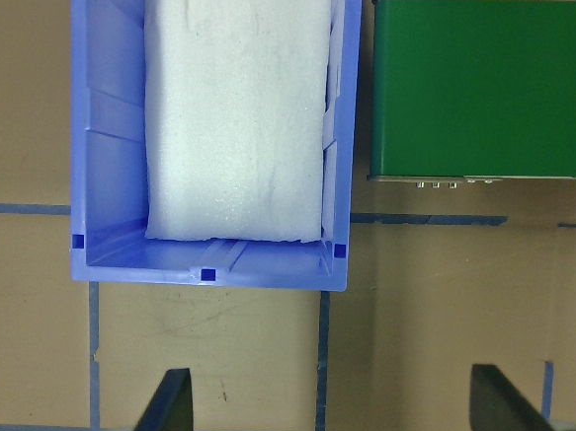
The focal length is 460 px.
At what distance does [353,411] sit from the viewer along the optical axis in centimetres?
48.6

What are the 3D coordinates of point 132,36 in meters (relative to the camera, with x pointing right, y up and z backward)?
(-0.136, 0.157, -0.403)

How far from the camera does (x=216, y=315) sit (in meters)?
0.478

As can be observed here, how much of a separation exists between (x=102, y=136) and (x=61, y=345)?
0.255 meters

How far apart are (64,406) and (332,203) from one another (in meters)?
0.373

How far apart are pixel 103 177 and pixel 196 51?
0.490 ft

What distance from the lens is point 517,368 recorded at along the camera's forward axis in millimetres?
481

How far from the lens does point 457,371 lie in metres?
0.482

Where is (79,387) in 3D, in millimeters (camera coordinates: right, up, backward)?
(-221, -182, -486)

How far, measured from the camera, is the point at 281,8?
418 mm

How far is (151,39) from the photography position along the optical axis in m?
0.422

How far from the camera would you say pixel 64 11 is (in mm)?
454

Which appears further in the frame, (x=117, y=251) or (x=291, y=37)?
(x=291, y=37)

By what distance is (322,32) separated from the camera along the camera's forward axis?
1.375 feet

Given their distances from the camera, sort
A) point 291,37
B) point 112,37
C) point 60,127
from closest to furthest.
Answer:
1. point 112,37
2. point 291,37
3. point 60,127

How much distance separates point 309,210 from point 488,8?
23.0 cm

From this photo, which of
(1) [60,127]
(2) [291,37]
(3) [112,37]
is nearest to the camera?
(3) [112,37]

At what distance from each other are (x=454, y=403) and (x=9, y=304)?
0.480 m

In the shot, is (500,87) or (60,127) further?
(60,127)

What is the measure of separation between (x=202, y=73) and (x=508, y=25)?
0.268m

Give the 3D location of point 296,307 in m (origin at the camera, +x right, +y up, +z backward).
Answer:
(0.009, -0.096, -0.477)

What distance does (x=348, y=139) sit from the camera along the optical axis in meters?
0.325

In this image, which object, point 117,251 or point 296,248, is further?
point 296,248
